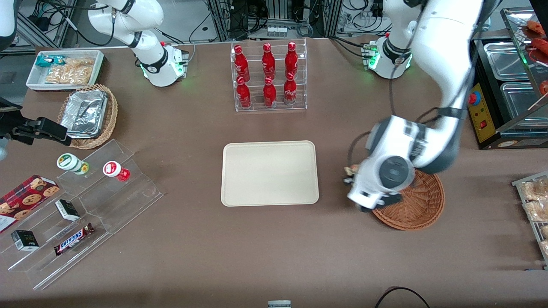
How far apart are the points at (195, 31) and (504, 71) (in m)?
2.10
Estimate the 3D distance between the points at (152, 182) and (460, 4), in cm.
110.4
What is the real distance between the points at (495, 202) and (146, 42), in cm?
144.5
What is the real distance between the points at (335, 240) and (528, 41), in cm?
96.8
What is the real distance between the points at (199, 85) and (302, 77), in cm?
47.6
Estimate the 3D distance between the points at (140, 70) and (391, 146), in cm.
122.1
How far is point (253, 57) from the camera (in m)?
1.33
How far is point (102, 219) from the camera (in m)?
1.07
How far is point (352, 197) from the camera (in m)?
0.72
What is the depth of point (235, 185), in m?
1.10
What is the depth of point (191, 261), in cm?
100.7
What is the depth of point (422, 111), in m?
1.20
